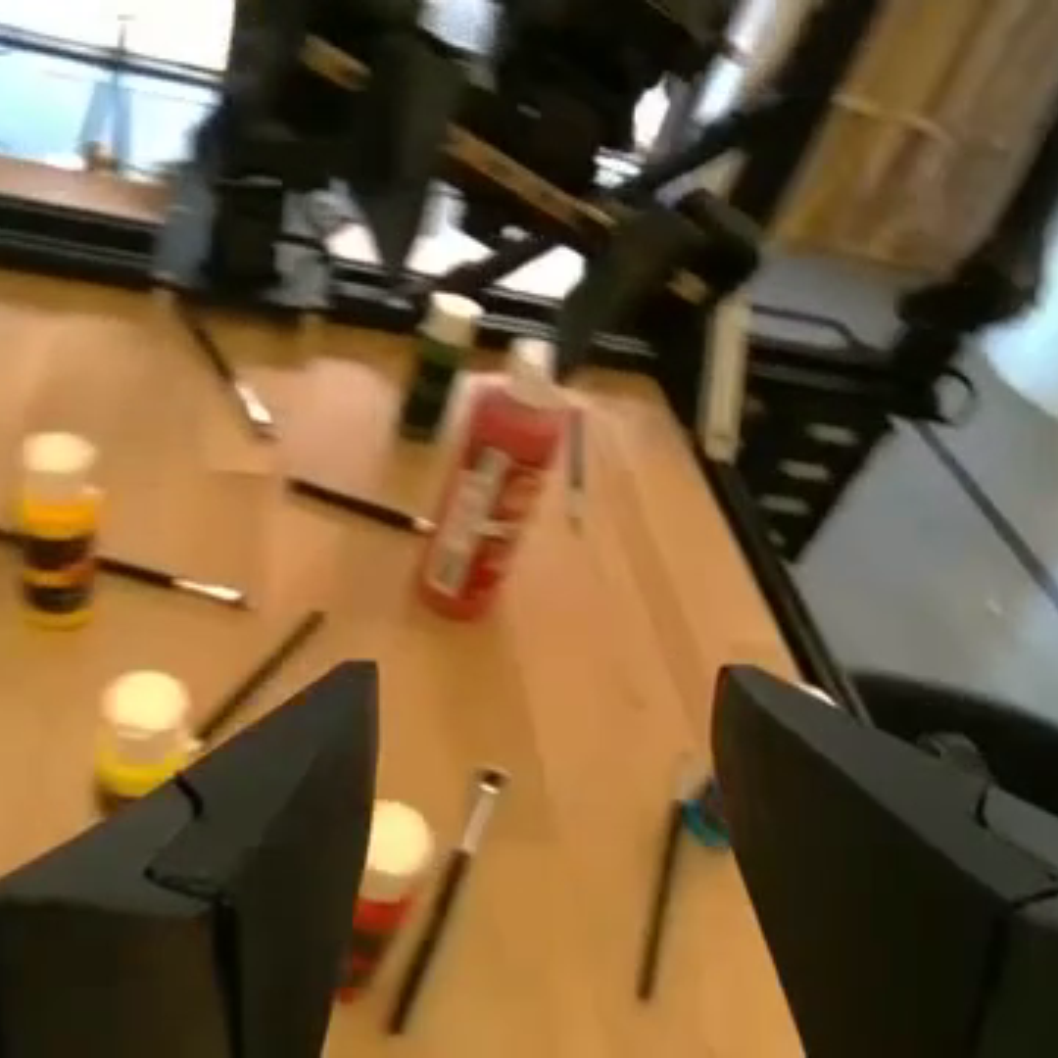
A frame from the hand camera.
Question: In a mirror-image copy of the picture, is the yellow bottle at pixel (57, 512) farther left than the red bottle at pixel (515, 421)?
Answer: No

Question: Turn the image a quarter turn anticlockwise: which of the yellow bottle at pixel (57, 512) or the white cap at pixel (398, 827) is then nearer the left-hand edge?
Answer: The yellow bottle

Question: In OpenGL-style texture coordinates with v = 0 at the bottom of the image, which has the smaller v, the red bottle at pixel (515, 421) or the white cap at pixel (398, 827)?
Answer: The white cap

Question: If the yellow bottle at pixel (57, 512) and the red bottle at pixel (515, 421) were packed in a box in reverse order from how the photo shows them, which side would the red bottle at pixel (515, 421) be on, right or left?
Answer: Left

